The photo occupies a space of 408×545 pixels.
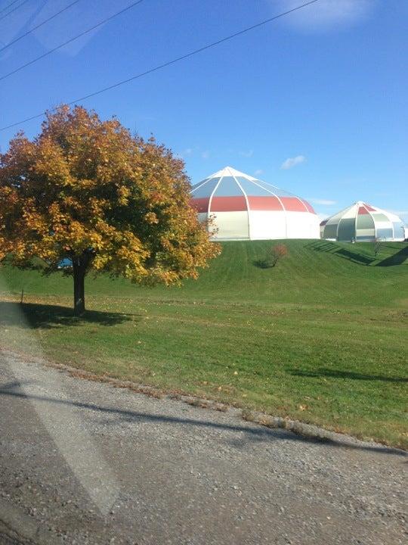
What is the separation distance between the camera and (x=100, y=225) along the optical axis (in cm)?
1425

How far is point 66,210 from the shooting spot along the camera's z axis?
1470 centimetres

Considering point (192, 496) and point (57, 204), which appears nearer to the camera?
point (192, 496)

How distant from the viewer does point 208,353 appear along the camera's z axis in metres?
12.2

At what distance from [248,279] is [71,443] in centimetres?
4387

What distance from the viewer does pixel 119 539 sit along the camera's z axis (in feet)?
12.3

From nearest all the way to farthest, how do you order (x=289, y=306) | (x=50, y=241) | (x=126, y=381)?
1. (x=126, y=381)
2. (x=50, y=241)
3. (x=289, y=306)

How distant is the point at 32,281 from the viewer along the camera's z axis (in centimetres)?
4394

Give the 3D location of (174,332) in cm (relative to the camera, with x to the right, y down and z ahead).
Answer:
(-88, 182, 1552)

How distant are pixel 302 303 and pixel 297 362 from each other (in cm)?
2176

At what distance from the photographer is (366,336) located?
1733 cm

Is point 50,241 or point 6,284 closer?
point 50,241

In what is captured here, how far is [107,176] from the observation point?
1438 centimetres

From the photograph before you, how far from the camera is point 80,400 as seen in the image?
725cm

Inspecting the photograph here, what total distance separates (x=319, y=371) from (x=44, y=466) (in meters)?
7.17

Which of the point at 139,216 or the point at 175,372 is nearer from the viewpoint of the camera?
the point at 175,372

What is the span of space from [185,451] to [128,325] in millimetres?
11424

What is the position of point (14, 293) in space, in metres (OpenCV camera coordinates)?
(-12.70, 1.39, 34.28)

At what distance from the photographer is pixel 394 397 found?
891cm

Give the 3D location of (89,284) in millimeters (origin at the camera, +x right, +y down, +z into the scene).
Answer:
(-10015, 1025, 44688)

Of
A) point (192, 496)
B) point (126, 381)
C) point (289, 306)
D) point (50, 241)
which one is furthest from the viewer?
point (289, 306)

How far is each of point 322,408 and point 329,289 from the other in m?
35.8

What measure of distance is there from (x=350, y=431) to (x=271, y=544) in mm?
3118
